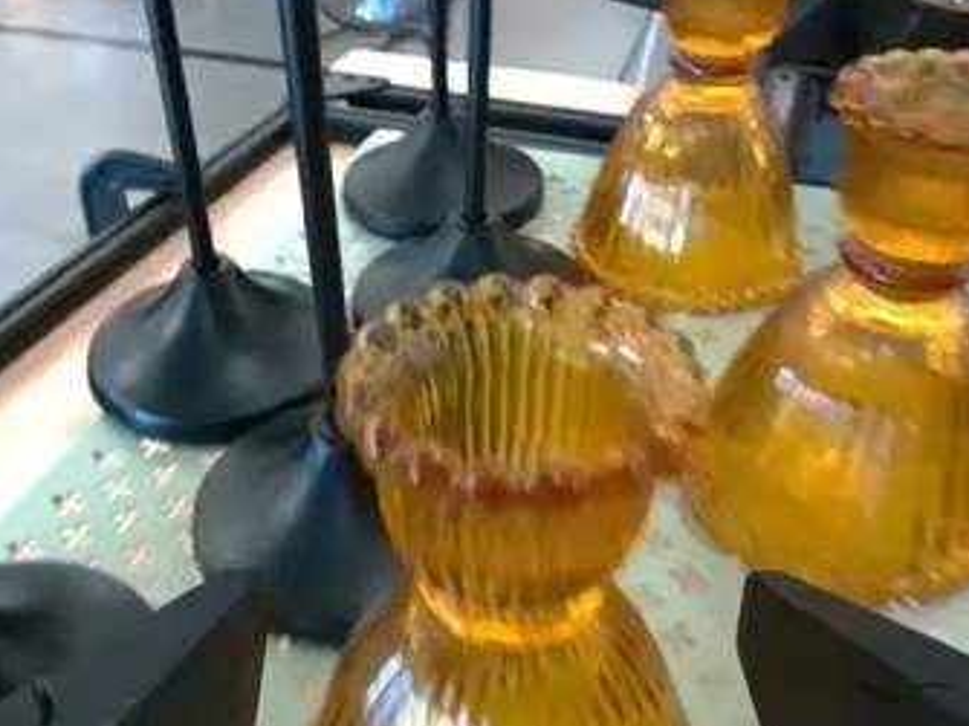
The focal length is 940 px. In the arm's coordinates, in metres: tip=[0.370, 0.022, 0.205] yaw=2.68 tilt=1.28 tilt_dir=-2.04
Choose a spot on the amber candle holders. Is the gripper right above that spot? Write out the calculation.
Amber candle holders: pixel (498, 637)
Spot straight below the gripper: (506, 616)
Gap right in the picture ≈ -0.001 m
Gap up in the picture ≈ -0.005 m
Picture right, in the arm's axes = (cos(yaw), sin(yaw)) = (cos(2.68), sin(2.68)) = (-0.895, 0.445)
Picture up, in the arm's axes = (-sin(yaw), cos(yaw)) = (-0.445, -0.895)
Move = gap right · picture right + gap up · picture up = -0.001 · (-0.895, 0.445) + (-0.005) · (-0.445, -0.895) = (0.003, 0.004) m
New position = tip + move = (0.370, 0.022) + (0.003, 0.004) = (0.373, 0.026) m
Length of the move = √(0.003² + 0.004²) = 0.005 m
Lined up (within 0.02 m)? 0.005 < 0.02, so yes
